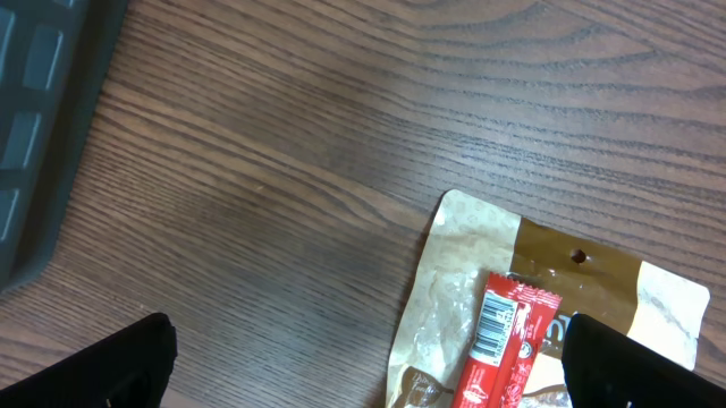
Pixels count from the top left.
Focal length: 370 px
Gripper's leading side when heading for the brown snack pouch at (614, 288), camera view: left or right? right
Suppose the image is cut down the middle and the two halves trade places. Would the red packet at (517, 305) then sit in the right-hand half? no
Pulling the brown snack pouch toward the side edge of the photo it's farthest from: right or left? left
